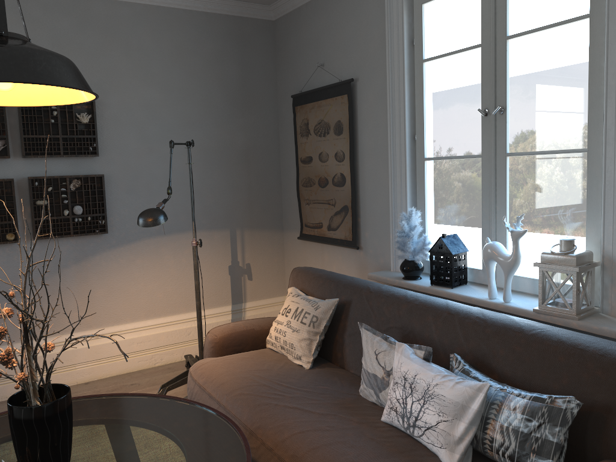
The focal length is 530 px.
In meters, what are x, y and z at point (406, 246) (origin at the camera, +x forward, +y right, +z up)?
(3.10, 0.57, -0.11)

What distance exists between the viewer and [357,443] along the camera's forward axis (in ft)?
6.24

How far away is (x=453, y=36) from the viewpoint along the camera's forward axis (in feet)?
9.35

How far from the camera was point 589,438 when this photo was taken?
1.65m

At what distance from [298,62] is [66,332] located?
2.60m

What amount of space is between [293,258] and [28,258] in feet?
9.61

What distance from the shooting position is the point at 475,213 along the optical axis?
283cm

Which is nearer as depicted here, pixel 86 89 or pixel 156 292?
pixel 86 89

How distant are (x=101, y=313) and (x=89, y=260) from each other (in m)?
0.39

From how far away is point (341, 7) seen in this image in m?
3.59

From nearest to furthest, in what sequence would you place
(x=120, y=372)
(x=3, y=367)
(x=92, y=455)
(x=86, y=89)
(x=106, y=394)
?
(x=86, y=89)
(x=92, y=455)
(x=106, y=394)
(x=3, y=367)
(x=120, y=372)

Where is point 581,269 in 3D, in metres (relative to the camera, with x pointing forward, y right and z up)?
(2.14, 1.09, -0.17)

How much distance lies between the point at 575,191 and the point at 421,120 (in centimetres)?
102

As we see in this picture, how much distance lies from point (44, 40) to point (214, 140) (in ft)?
4.33

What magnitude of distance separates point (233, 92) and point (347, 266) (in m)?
1.66

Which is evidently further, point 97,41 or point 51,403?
point 97,41

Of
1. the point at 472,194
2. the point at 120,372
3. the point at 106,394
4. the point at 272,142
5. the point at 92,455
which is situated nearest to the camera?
the point at 92,455

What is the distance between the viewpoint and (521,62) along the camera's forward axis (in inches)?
99.0

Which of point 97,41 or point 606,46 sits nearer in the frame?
point 606,46

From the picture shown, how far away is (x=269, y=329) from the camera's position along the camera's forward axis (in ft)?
10.2

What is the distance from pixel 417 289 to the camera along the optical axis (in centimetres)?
292

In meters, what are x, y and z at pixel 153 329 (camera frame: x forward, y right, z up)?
(4.00, -1.16, -0.76)

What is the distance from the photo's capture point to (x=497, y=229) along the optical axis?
271cm
